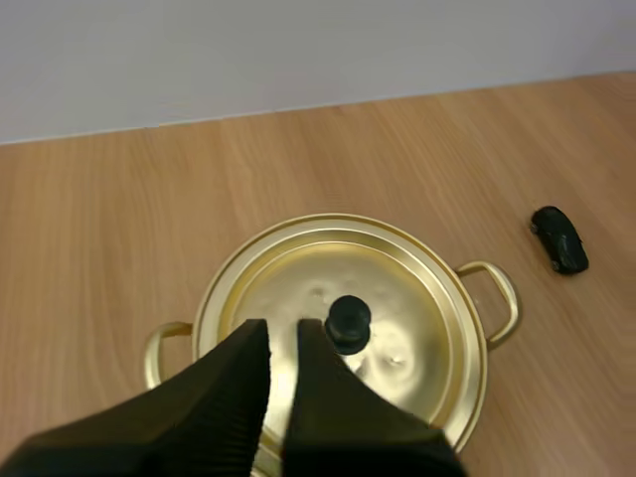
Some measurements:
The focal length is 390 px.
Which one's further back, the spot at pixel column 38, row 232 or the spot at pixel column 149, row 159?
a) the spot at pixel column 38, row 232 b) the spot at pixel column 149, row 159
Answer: b
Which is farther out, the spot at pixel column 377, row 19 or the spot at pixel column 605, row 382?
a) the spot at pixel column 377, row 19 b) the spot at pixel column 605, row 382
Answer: a
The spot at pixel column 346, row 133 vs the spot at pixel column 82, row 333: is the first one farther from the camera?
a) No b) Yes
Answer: b
